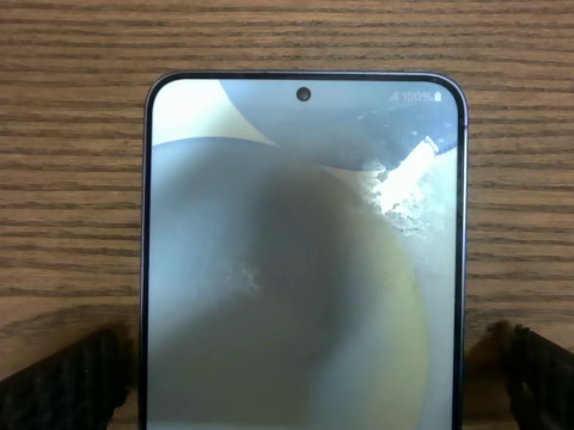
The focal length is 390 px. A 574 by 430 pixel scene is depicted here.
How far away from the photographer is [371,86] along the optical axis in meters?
0.090

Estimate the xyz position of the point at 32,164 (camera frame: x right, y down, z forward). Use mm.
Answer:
(-65, -13, 102)

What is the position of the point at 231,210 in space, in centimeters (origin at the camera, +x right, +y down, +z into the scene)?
(-1.3, -0.1, 9.4)

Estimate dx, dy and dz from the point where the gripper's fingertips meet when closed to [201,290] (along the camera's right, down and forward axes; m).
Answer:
(-0.024, -0.015, 0.000)

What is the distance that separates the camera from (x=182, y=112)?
0.094 m

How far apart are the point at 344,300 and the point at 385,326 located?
0.038 ft

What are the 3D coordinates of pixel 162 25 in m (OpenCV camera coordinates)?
(-0.032, -0.048, 0.100)

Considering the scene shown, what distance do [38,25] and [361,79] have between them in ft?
0.274

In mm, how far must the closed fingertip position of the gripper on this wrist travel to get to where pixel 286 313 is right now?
11

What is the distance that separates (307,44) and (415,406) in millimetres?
94

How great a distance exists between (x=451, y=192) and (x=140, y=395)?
91 mm

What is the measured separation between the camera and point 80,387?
0.080m

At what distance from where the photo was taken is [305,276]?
94mm

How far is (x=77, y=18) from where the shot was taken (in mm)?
101

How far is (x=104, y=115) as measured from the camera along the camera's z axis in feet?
0.331

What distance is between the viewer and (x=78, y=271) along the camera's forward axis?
0.101 m

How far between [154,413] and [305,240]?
2.21 inches

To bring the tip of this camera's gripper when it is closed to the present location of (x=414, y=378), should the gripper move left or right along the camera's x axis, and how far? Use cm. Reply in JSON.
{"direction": "right", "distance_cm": 2.7}

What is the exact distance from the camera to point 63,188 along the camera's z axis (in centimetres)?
10.1

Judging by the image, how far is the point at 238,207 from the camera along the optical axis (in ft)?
0.309
